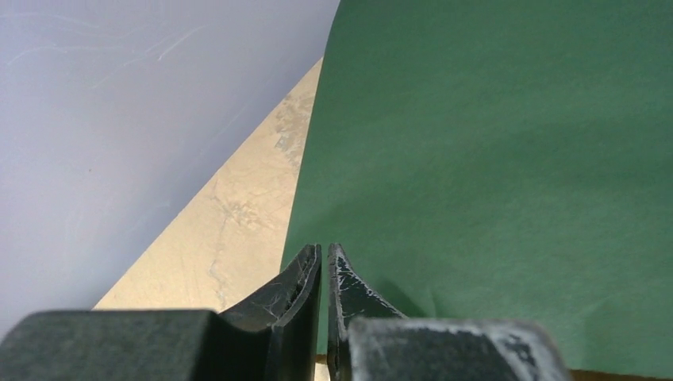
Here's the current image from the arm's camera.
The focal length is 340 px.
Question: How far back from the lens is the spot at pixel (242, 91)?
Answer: 46.1 centimetres.

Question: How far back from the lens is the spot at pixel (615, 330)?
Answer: 11.8 centimetres.

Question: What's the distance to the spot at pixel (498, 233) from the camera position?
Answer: 16.3 centimetres.

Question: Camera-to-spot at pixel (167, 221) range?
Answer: 47.1 centimetres.

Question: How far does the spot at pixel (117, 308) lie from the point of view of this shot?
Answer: 39.1 centimetres.

